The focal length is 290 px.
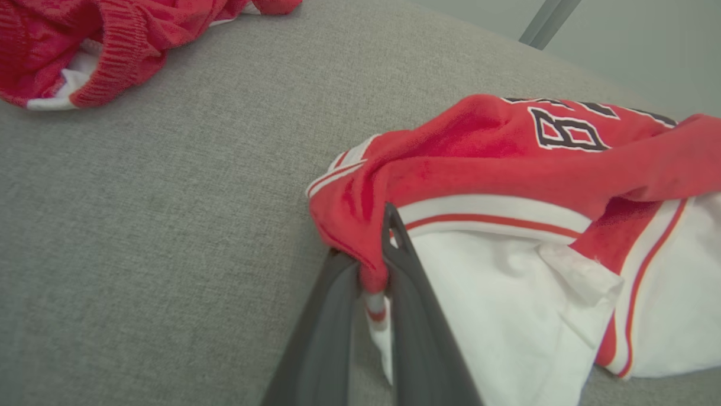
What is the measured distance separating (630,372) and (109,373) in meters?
0.231

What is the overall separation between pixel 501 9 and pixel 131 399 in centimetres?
77.8

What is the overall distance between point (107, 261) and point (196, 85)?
0.347ft

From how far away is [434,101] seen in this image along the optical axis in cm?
20.6

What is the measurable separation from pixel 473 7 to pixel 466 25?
14.80 inches

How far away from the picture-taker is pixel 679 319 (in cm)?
14.2

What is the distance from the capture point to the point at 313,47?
20.8 cm

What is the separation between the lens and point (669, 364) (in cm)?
14.1

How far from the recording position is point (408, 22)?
0.878 ft

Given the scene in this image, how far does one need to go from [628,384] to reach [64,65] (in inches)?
13.35

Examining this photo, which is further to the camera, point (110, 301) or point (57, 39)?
point (57, 39)

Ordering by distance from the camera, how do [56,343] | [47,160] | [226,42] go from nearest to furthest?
[56,343] → [47,160] → [226,42]

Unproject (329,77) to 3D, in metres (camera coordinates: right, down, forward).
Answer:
(-0.021, -0.085, 0.194)

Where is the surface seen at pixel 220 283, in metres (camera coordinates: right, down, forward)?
(-0.058, 0.034, 0.121)

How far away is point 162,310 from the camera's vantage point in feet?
0.369

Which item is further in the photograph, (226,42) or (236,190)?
(226,42)

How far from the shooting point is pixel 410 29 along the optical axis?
0.853 feet

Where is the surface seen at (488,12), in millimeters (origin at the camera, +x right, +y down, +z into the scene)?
(273, -405, 592)

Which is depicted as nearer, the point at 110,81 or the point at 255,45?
the point at 110,81

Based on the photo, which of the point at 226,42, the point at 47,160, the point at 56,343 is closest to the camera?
the point at 56,343

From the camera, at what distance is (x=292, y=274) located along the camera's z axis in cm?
12.9

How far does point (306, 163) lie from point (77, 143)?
0.110 metres

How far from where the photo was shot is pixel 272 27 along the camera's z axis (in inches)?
8.23
